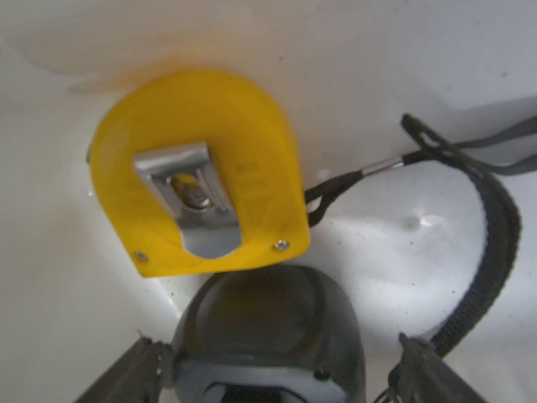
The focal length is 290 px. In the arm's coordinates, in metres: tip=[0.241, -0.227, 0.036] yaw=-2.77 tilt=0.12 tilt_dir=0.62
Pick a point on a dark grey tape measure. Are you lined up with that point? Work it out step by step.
Dark grey tape measure: pixel (266, 325)
Spot straight below the gripper: (270, 347)
Gap right in the image ≈ -0.001 m
Gap up in the image ≈ 0.011 m
Image right, in the arm's axes = (cos(yaw), sin(yaw)) = (cos(-2.77), sin(-2.77)) = (-0.932, -0.363)
Image up, in the arm's axes = (-sin(yaw), cos(yaw)) = (0.363, -0.932)
Move = gap right × image right + gap up × image up = -0.001 × (-0.932, -0.363) + 0.011 × (0.363, -0.932) = (0.005, -0.010) m
New position = tip + move = (0.241, -0.227) + (0.005, -0.010) = (0.246, -0.237) m
Distance to move = √(0.005² + (-0.010)²) = 0.011 m
Lined up (within 0.02 m)? 0.011 < 0.02, so yes
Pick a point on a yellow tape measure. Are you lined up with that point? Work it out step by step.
Yellow tape measure: pixel (199, 172)
Spot straight below the gripper: (270, 347)
Gap right in the image ≈ -0.015 m
Gap up in the image ≈ 0.061 m
Image right, in the arm's axes = (cos(yaw), sin(yaw)) = (cos(-2.77), sin(-2.77)) = (-0.932, -0.363)
Image up, in the arm's axes = (-sin(yaw), cos(yaw)) = (0.363, -0.932)
Move = gap right × image right + gap up × image up = -0.015 × (-0.932, -0.363) + 0.061 × (0.363, -0.932) = (0.036, -0.051) m
New position = tip + move = (0.241, -0.227) + (0.036, -0.051) = (0.277, -0.278) m
Distance to move = √(0.036² + (-0.051)²) = 0.062 m
Lined up (within 0.02 m)? 0.062 ≥ 0.02, so no
